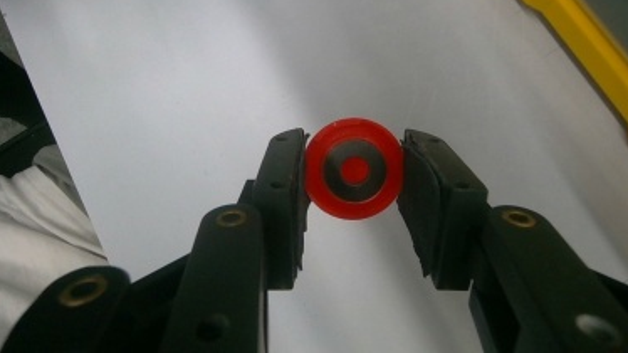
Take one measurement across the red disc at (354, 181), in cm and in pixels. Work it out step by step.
True size: about 2.5 cm
Edges: (354, 118), (354, 219)
Size in the image = 219 - 118 = 101 px
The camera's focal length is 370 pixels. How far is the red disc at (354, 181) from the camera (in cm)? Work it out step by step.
Distance from the camera = focal length * true size / size in the image = 370 * 2.5 / 101 = 9.2 cm
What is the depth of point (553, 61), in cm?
21.0
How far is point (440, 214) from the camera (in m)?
0.073
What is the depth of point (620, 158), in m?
0.197
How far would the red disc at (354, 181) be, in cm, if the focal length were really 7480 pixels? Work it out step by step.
Distance from the camera = focal length * true size / size in the image = 7480 * 2.5 / 101 = 185.1 cm
